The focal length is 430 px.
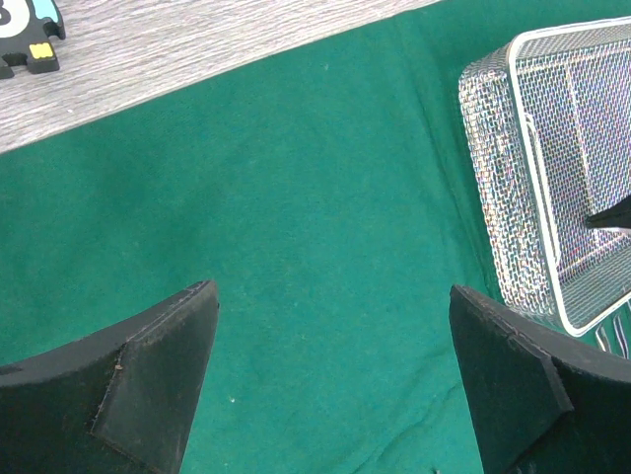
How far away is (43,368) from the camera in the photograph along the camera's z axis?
7.5 cm

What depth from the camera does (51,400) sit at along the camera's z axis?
6.6cm

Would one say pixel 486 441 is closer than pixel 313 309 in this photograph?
Yes

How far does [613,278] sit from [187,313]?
433 millimetres

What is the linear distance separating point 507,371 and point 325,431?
0.25 m

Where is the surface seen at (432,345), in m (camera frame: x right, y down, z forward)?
(0.101, 0.093, 0.360)

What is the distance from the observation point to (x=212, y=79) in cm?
27.8

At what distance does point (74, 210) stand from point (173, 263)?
0.06 meters

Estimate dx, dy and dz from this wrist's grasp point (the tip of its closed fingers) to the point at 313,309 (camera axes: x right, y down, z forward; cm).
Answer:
(-0.7, 3.4, 16.1)

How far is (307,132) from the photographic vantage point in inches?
12.07

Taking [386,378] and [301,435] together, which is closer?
[301,435]

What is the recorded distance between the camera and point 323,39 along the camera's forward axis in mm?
312

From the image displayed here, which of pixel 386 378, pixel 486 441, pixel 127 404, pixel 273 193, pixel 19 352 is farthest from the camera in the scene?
pixel 386 378

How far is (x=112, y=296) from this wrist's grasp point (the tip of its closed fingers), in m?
0.16

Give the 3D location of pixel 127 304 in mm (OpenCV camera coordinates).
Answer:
(-111, 40, 258)

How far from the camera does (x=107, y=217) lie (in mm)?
253

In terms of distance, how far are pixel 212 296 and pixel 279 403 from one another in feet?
0.59

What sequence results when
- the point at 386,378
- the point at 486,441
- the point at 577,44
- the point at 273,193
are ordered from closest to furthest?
the point at 486,441 < the point at 273,193 < the point at 386,378 < the point at 577,44

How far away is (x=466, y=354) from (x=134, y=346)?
0.09 m

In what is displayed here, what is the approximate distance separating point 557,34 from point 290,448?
370 millimetres

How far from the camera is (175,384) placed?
0.11 metres

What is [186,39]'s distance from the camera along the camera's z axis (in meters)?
0.27

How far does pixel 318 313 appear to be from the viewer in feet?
1.03

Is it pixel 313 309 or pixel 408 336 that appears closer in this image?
pixel 313 309

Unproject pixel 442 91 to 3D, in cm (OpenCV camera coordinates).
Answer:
(10.9, -12.5, 35.9)

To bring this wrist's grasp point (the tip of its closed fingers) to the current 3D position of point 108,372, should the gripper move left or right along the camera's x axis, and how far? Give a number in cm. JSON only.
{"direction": "left", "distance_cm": 4.5}

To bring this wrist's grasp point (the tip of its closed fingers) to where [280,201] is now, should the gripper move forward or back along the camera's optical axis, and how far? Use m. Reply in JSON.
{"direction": "forward", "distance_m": 0.150}
